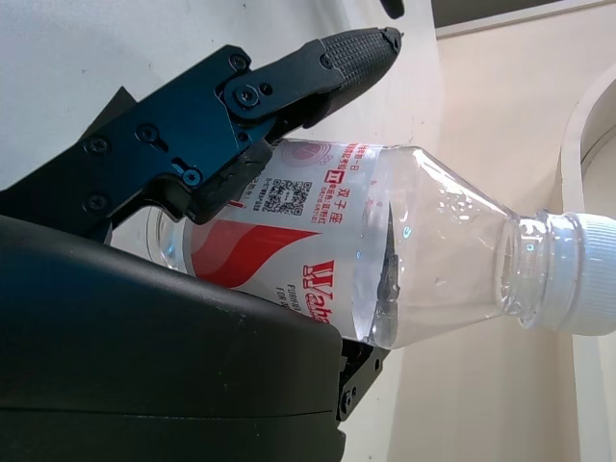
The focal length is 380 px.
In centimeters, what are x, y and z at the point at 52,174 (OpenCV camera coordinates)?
(-4.4, -1.0, 6.3)

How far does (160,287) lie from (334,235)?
0.132 ft

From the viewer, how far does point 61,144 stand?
0.138 metres

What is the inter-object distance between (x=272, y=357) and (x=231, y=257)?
30 mm

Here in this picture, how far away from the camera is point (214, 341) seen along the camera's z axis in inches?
2.48

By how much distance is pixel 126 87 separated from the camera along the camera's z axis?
6.34 inches

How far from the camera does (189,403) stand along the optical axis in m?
0.060

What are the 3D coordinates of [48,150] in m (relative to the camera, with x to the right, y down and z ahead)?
(-0.096, -0.029, 0.135)

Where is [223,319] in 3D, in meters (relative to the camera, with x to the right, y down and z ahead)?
(-0.016, 0.015, 0.064)

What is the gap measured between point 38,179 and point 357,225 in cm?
6.0

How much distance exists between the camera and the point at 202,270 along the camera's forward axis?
9.8cm

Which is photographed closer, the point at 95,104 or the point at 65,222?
the point at 65,222

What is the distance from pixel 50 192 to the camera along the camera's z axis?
6.2 cm

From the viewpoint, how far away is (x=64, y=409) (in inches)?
1.88

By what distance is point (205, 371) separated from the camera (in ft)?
0.203

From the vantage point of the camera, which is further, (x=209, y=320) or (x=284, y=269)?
(x=284, y=269)

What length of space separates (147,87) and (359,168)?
128 mm

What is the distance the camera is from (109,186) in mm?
67

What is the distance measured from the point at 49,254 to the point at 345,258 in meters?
0.055

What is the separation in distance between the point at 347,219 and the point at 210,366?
0.138 ft

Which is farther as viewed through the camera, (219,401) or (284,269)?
(284,269)

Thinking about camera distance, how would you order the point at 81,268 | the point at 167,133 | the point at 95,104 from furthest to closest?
the point at 95,104
the point at 167,133
the point at 81,268

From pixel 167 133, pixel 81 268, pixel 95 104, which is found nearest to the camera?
pixel 81 268
